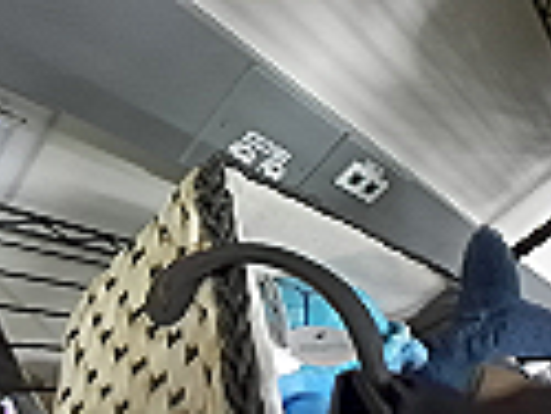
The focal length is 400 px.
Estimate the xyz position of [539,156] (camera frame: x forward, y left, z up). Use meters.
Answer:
(0.584, -0.404, 0.078)

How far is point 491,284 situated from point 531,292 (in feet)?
1.789

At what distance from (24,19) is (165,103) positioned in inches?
4.13

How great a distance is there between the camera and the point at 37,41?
0.922 feet

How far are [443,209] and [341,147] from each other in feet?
0.722

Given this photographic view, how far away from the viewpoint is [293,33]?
0.366m

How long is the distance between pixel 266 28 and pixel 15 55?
0.639ft

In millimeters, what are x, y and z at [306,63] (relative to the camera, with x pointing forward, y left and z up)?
(391, -31, 141)

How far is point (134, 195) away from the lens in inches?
17.53

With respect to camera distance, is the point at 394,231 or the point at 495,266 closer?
the point at 495,266

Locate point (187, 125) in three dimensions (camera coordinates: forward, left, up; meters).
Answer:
(0.352, 0.076, 0.071)

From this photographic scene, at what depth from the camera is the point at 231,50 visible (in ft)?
1.049

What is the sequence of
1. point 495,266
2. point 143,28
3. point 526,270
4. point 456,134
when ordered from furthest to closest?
point 526,270 → point 456,134 → point 495,266 → point 143,28

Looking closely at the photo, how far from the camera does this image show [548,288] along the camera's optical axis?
0.806m

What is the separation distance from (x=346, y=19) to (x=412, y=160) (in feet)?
0.736

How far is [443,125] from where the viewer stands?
495 mm

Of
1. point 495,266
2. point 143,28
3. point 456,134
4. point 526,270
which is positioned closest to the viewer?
point 143,28

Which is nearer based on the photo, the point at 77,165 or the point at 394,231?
the point at 77,165

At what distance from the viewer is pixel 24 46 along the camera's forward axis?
281 millimetres

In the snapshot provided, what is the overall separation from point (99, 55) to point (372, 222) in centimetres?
36.0

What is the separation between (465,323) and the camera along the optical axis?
0.369 metres

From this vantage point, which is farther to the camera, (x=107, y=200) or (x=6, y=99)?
(x=107, y=200)

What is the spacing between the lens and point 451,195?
23.51 inches
